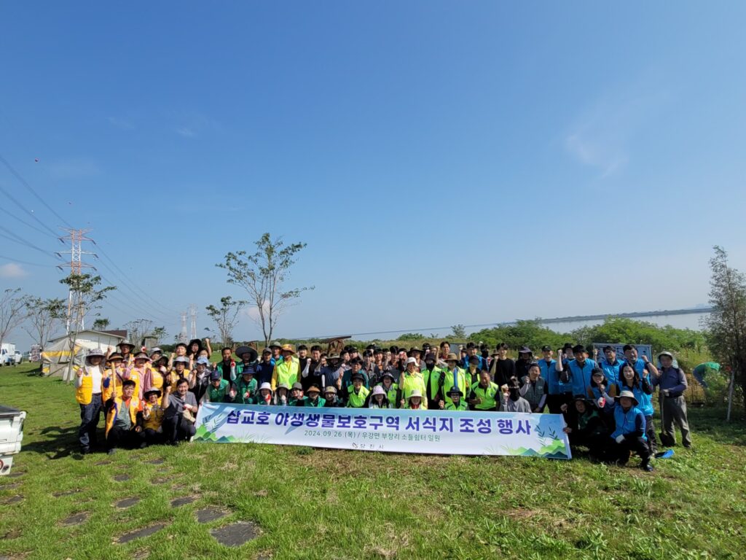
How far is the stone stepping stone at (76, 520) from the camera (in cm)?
435.2
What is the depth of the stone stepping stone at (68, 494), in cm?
507.8
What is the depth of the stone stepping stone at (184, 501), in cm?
472.3
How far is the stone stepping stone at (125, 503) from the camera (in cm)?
471.5
